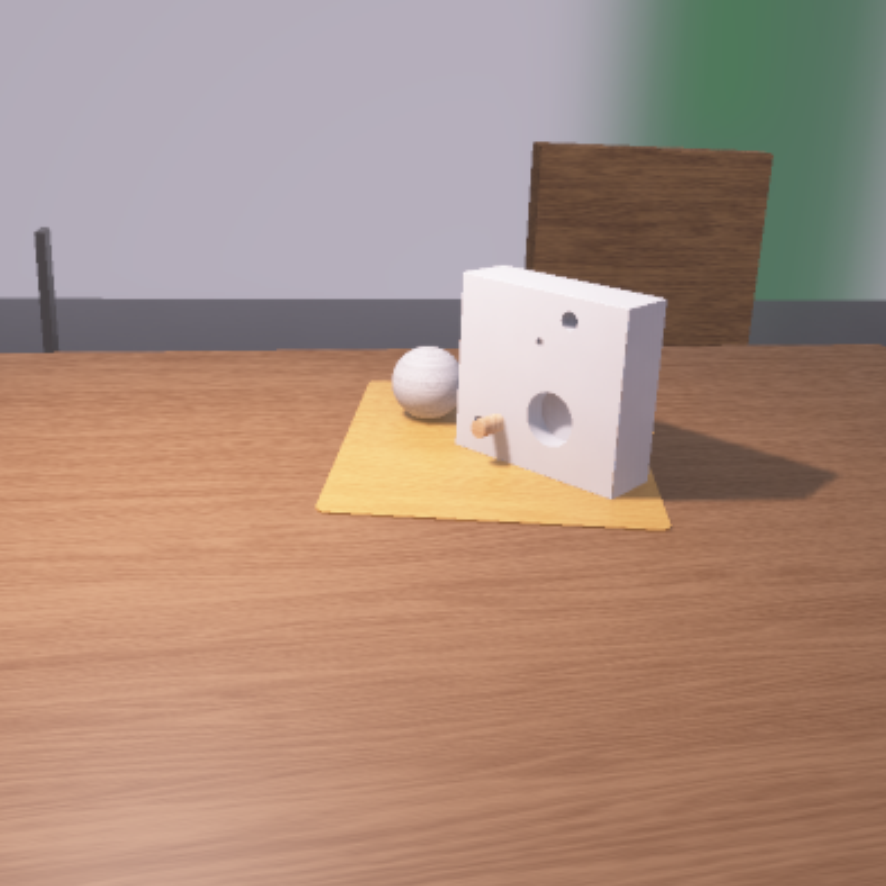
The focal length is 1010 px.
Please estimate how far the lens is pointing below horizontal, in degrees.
21
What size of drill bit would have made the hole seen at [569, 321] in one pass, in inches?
0.6
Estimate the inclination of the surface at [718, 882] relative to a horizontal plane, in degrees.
0
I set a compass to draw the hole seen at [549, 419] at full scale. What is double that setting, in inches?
1.8
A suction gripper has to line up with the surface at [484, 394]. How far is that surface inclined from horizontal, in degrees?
90
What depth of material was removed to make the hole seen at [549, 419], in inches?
0.8
